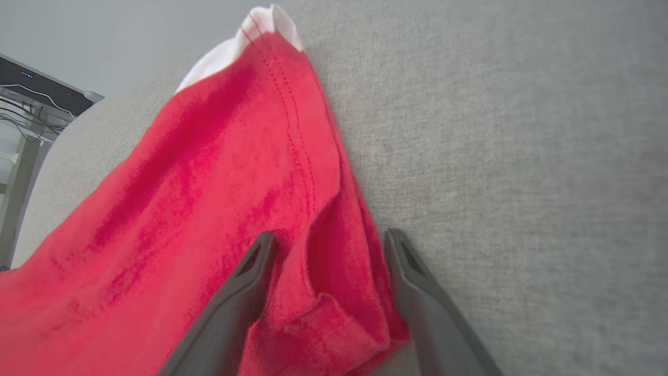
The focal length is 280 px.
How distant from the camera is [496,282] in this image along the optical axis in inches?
3.54

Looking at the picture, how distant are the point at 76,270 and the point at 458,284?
0.698 feet

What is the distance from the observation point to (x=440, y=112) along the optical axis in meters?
0.120

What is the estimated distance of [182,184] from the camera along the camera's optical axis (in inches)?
5.95

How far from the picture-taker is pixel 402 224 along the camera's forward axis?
4.36 inches

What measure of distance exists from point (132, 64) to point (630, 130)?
0.864 metres

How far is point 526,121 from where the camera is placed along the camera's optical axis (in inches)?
4.08

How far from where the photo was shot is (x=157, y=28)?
53.9 cm

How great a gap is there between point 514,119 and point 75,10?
764 millimetres

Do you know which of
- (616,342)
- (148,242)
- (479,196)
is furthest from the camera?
(148,242)

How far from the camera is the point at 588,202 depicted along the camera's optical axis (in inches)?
3.39

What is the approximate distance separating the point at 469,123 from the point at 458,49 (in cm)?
3.6

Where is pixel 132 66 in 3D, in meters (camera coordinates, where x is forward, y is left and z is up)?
(0.664, 0.497, 0.301)

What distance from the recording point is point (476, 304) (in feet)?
0.297

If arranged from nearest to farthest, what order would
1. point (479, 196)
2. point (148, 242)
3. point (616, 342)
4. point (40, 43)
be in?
point (616, 342) → point (479, 196) → point (148, 242) → point (40, 43)

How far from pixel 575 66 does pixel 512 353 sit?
4.07 inches

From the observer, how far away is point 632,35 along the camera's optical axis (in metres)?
0.096

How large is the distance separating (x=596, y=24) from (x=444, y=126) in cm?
6.7

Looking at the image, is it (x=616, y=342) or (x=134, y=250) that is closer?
(x=616, y=342)

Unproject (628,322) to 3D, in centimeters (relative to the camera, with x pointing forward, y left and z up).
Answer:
(7.2, -8.0, -3.6)

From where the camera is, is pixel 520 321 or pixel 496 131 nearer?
pixel 520 321

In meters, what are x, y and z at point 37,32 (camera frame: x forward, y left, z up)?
(0.567, 0.660, 0.347)

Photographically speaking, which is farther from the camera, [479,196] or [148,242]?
[148,242]
